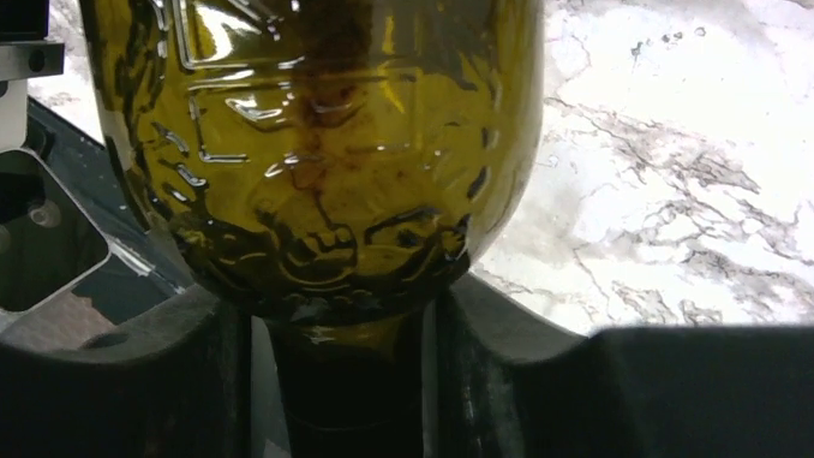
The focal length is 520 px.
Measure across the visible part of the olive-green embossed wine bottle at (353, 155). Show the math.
Actual span ~ 7.1 cm
Opposite edges: (114, 155), (533, 155)
Span in pixels = 533 - 114 = 419 px
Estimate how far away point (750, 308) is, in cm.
31.3
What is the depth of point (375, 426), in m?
0.110
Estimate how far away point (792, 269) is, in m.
0.306
